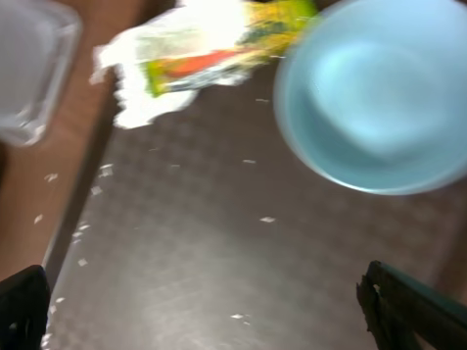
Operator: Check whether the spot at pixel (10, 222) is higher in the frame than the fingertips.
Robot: yes
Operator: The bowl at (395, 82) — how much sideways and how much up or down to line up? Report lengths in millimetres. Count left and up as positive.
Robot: [-135, +38]
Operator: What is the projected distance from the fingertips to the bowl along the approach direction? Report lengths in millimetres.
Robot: 155
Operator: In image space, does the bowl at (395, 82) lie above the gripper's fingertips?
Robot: yes
